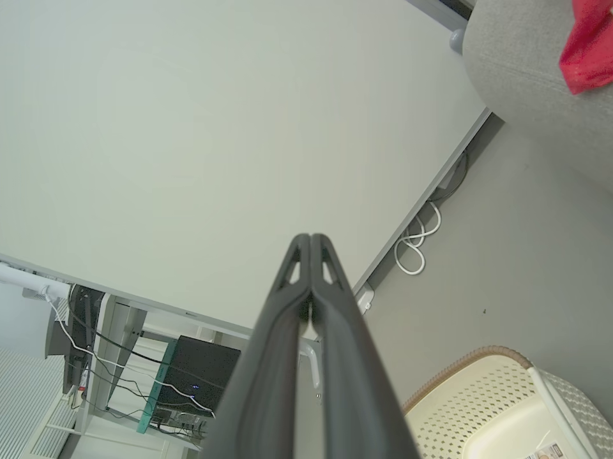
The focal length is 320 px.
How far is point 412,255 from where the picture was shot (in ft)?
2.833

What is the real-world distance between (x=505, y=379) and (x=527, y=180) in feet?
1.289

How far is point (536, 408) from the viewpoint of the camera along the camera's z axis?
434 mm

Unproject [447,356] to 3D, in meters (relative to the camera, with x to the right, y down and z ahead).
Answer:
(0.291, 0.263, 0.633)

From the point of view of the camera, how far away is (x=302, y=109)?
0.662 metres

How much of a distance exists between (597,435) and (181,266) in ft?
2.865

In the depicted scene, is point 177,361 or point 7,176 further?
point 177,361

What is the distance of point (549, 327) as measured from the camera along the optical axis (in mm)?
473

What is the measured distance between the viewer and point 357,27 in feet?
1.915

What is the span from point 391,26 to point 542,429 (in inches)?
28.23

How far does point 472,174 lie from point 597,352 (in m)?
0.467

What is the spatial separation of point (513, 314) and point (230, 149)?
0.652 meters

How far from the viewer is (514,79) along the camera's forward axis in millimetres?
279

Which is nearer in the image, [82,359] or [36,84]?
[36,84]

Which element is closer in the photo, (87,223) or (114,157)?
(114,157)

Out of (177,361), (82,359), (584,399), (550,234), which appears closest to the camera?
(584,399)

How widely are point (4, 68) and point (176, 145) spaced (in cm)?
34.7

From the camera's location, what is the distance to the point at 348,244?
2.827ft

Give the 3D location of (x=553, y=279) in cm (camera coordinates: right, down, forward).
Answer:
(40.6, 8.3, 49.4)

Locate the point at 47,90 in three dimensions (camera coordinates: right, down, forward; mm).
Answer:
(-521, -280, 614)

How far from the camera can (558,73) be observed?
0.725 feet

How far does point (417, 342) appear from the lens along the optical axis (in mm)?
731

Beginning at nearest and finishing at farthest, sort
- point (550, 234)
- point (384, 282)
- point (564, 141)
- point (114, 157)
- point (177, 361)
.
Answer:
point (564, 141), point (550, 234), point (114, 157), point (384, 282), point (177, 361)
